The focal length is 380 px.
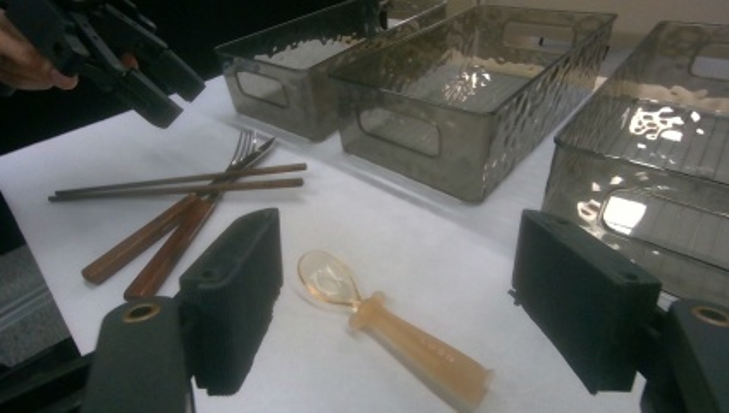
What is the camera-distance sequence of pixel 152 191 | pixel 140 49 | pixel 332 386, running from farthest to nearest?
pixel 152 191 → pixel 140 49 → pixel 332 386

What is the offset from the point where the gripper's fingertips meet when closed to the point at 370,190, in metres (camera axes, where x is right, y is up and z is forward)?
(-0.003, 0.020, 0.204)

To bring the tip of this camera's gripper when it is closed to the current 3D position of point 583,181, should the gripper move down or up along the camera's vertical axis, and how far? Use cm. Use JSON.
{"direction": "up", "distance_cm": 2.0}

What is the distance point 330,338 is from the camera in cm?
21.4

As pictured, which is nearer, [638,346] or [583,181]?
[638,346]

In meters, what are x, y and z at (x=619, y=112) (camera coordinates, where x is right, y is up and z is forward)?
(0.231, 0.085, 0.335)

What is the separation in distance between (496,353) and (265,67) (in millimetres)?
321

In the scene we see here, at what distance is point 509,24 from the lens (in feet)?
1.45

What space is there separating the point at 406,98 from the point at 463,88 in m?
0.21

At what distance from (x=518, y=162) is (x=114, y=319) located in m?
0.31

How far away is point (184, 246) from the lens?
0.28 m

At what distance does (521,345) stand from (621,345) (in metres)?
0.14

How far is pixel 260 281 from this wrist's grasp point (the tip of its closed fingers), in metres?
0.04

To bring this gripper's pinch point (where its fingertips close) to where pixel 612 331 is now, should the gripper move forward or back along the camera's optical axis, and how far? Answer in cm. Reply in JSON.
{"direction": "back", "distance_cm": 4.4}

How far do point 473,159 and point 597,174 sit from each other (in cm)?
8.1

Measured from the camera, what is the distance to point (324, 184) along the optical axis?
0.33 meters

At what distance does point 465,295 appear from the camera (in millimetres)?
227

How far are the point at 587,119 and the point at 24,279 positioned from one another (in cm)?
159.1

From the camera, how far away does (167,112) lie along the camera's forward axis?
278mm

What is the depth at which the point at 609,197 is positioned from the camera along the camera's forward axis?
0.20 metres

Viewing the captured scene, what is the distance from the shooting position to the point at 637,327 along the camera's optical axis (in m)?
0.07

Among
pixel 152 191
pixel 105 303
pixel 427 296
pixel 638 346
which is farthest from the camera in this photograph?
pixel 152 191

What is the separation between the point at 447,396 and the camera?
7.20 inches

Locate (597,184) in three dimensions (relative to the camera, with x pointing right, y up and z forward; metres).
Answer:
(0.127, 0.012, 0.202)

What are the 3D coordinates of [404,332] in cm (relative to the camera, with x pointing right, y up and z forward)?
(2.2, -6.8, 20.1)

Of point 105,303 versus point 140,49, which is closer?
point 105,303

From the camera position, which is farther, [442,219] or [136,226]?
[136,226]
